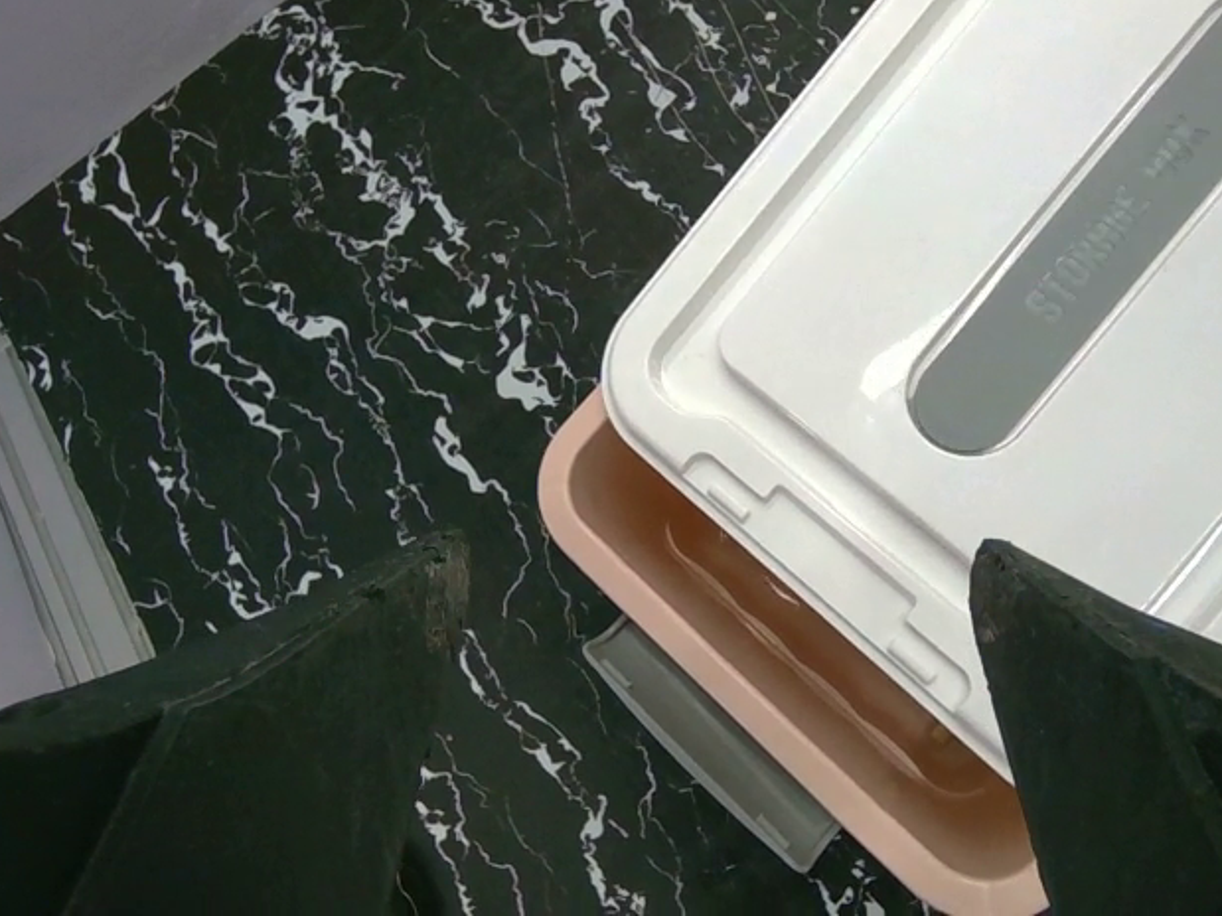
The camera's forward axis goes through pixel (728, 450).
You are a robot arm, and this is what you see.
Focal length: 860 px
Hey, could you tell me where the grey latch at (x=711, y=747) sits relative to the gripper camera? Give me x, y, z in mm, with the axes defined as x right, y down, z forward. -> (-5, 95, 272)
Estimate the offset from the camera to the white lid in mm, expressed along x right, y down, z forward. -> (145, -83, 263)
